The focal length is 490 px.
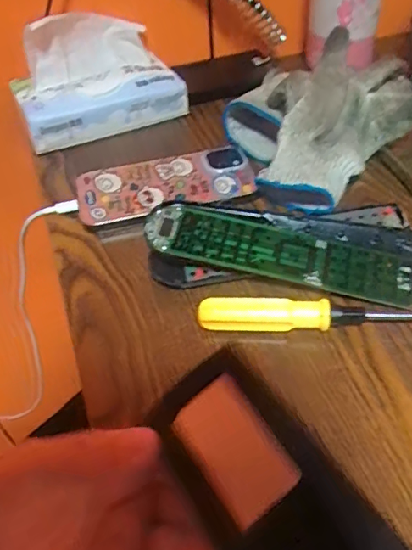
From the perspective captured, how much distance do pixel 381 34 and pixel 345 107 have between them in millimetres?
203

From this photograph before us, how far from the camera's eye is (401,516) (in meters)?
0.231

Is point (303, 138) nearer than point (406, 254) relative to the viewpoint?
No

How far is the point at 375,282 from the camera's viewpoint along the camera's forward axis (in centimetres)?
31.7

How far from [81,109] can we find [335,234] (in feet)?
0.810

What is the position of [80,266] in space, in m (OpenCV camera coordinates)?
(-0.090, -0.006, 0.362)

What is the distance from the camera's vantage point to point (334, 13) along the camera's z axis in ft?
1.521

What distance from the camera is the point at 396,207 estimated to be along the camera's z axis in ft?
1.208

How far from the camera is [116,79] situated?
0.450 metres

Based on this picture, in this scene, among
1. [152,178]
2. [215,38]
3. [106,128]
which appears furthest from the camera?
[215,38]

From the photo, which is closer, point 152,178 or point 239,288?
point 239,288

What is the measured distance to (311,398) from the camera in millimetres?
275

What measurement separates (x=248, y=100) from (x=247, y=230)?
14.9cm

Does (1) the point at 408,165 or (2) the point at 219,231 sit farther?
(1) the point at 408,165

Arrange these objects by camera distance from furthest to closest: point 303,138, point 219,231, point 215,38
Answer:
point 215,38, point 303,138, point 219,231

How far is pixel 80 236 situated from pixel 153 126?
155mm

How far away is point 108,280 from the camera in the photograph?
352 mm

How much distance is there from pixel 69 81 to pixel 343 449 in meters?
0.371

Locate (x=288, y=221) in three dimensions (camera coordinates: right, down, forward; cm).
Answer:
(5.7, -3.6, 33.9)

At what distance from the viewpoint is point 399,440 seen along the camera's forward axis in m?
0.257

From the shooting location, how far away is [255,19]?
480 mm

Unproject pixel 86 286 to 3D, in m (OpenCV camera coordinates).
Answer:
(-0.083, 0.008, 0.350)

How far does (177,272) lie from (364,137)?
0.204 metres
